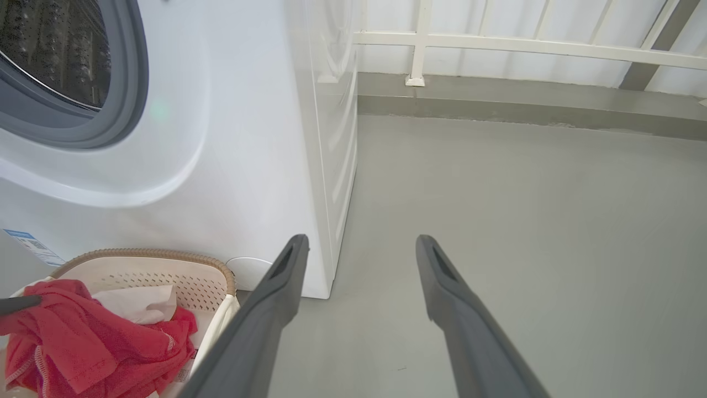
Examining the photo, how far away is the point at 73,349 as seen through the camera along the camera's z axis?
28.8 centimetres

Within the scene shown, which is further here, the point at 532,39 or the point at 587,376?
the point at 532,39

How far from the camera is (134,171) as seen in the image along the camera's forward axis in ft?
1.128

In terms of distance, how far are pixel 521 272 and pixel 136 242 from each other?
70.8 cm

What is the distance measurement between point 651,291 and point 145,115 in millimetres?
888

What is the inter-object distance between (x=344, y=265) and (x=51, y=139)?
1.564 feet

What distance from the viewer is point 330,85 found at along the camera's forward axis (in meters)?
0.346

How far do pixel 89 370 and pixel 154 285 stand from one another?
0.180 m

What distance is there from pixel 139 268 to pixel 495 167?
35.35 inches

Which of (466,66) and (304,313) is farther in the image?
(466,66)

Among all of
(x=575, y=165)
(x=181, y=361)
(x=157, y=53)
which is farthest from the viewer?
(x=575, y=165)

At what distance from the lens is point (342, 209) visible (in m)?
0.559

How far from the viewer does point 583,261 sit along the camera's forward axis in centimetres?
57.0

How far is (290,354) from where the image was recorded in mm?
449

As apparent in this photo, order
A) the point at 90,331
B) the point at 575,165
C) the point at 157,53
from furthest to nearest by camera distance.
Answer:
the point at 575,165 > the point at 90,331 > the point at 157,53

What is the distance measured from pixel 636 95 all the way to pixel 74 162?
1.712 m

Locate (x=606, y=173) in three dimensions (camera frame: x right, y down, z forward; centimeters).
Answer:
(75.9, -14.2, 78.3)

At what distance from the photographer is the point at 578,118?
0.948 metres

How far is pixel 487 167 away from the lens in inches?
31.92

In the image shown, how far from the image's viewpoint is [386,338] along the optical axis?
18.39 inches

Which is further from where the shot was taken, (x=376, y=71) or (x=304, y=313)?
(x=376, y=71)

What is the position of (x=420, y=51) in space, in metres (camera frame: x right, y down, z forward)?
(0.258, -0.634, 1.005)

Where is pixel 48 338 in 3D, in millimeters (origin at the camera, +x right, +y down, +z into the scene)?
(-335, 130, 285)
